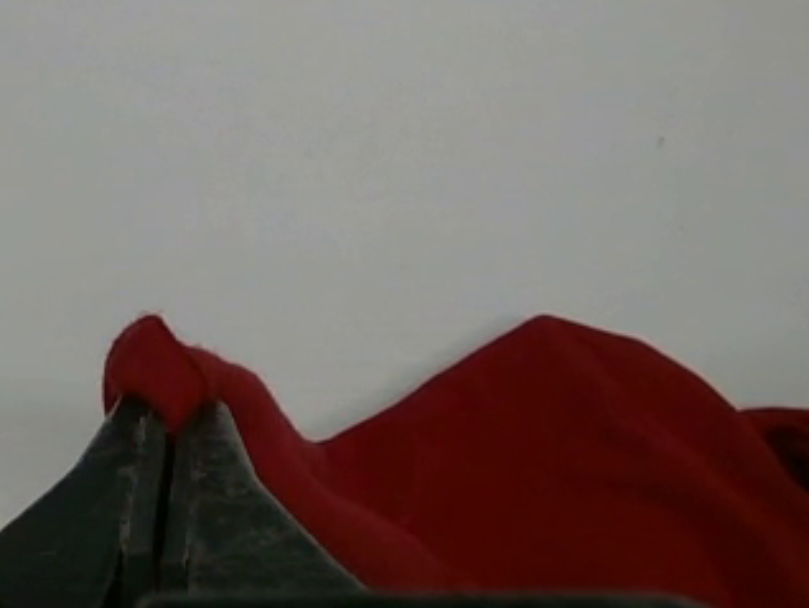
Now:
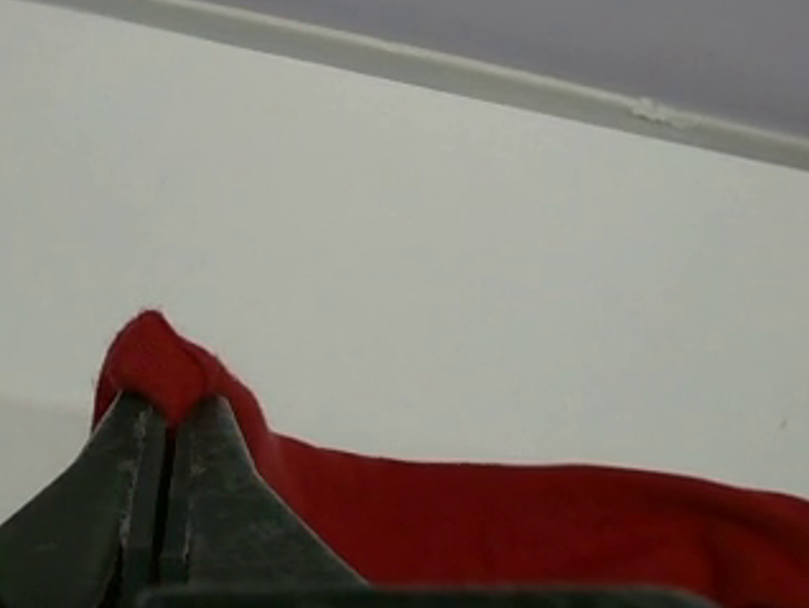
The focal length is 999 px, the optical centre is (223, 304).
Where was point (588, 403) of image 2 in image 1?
[464, 151]
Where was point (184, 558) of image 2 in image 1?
on the gripper
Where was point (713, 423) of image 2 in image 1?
[591, 153]
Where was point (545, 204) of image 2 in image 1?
out of view
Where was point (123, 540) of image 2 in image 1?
on the gripper
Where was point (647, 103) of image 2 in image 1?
out of view
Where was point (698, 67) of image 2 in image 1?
out of view
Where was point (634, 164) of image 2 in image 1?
out of view
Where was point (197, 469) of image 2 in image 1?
on the gripper
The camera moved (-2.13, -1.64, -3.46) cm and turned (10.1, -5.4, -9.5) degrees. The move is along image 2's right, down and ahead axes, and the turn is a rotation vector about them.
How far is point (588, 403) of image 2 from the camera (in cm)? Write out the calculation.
Same point in image 1: (464, 151)
Lens distortion: small
Corrected for the turn = (464, 151) rotated by (-10.1, 5.4, 9.5) degrees = (572, 376)
Disparity in y = 376 − 403 = -27 px
Pixels from centre = 376 − 304 = 72 px
Depth = (focal length × move down − pixels from centre × move ahead) ÷ disparity = (999 × (-1.64) − 72 × (-3.46)) ÷ (-27) = (-1638.36 − (-249.12)) ÷ (-27) = -1389.24 ÷ (-27) = 51.5 cm
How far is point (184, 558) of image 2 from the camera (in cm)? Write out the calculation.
Same point in image 1: it moves with the camera, so can't triangulate
Estimated depth ≈ 8.6 cm
